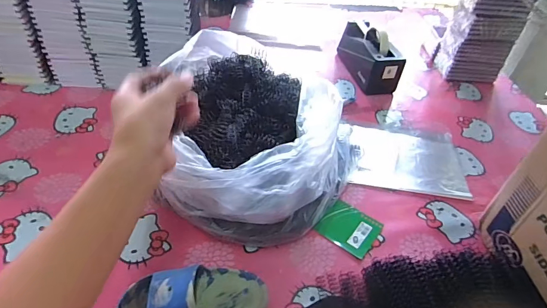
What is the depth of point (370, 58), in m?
0.838
